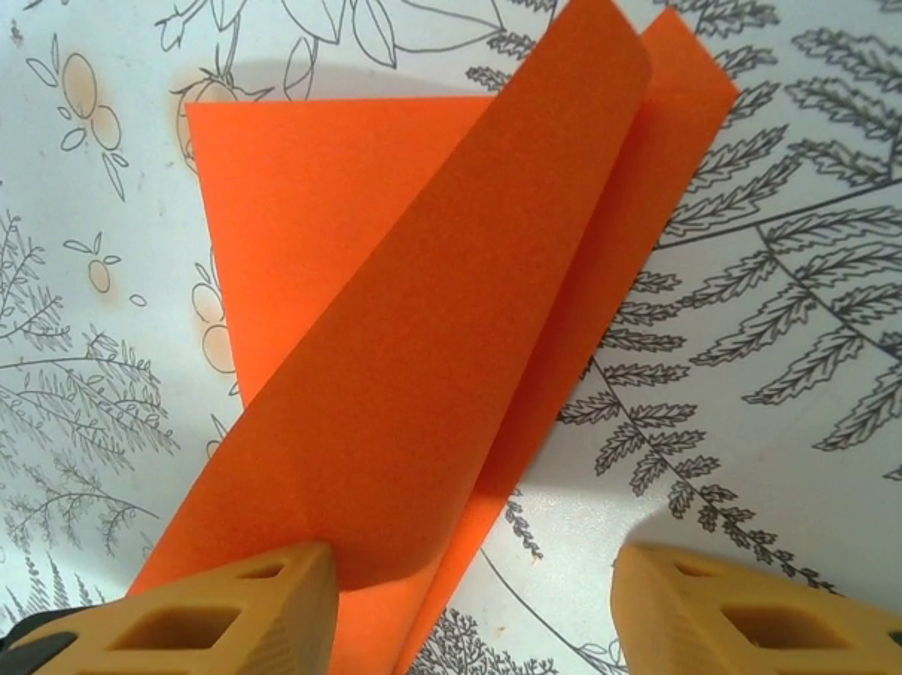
<question>Give the sideways, vertical and forward/back distances from the fingertips to the orange paper at (427,259).
a. left 7 mm / up 50 mm / forward 4 mm b. left 7 mm / down 50 mm / forward 4 mm</question>
<answer>a</answer>
